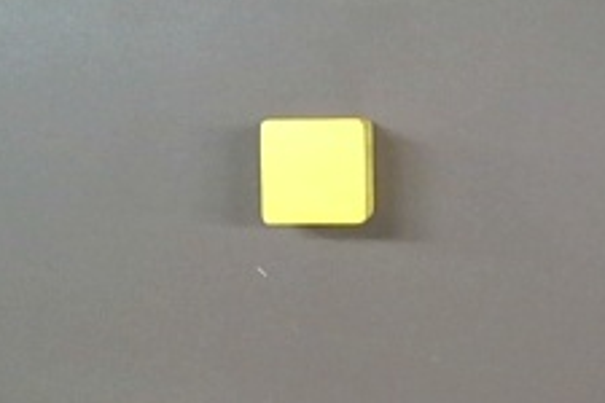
How wide should I open the fingers to get around the yellow block?
Answer: It measures about 5.2 cm.
What depth would a depth sensor at the camera report for the yellow block?
Answer: Approximately 48.8 cm.
